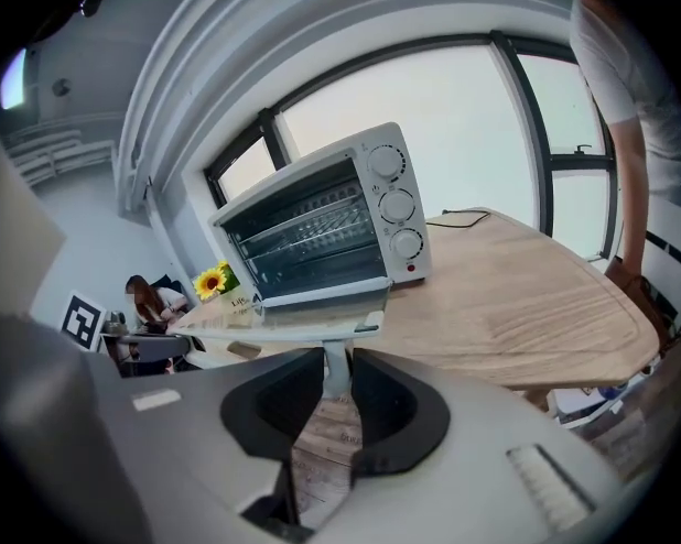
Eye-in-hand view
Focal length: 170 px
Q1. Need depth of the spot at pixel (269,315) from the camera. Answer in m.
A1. 0.384

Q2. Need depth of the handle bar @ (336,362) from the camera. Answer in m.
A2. 0.103

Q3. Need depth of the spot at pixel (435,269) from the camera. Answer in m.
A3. 0.318

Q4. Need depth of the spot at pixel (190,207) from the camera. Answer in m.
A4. 1.179

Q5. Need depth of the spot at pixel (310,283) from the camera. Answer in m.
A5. 0.373

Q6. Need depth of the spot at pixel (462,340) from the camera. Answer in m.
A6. 0.169

